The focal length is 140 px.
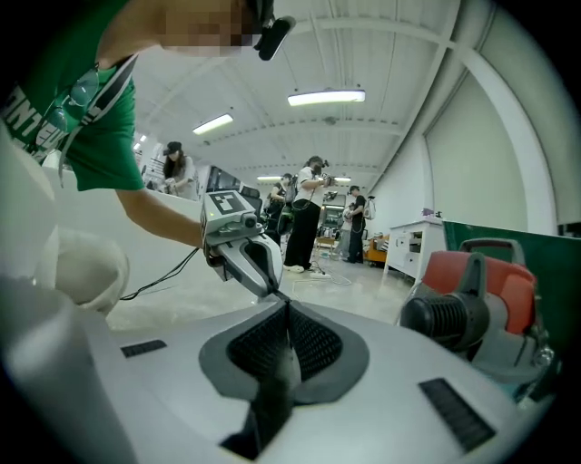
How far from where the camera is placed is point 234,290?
2.848ft

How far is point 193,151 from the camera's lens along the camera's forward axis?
3.813m

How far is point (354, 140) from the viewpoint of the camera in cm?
278.5

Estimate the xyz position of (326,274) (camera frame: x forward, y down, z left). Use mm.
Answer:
(1628, 491, -457)

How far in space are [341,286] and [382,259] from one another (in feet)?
5.295

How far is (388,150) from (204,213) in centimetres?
428.4

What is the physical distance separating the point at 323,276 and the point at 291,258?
17.01 inches

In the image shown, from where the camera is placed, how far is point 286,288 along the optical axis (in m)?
1.047

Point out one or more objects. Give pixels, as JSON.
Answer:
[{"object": "vacuum cleaner", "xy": [471, 304]}]

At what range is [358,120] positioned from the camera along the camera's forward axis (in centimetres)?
212.0

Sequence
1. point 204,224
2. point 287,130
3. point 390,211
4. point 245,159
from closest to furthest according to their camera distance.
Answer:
point 204,224, point 287,130, point 390,211, point 245,159

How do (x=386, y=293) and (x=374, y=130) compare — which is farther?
(x=374, y=130)

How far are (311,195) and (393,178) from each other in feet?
9.776

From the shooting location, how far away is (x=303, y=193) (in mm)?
1481

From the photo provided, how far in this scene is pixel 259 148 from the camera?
3.659 m

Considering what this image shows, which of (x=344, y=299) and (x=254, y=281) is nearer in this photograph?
(x=254, y=281)

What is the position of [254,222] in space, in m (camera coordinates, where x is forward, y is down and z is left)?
(0.227, -0.020, 0.059)

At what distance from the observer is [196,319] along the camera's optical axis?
0.489m
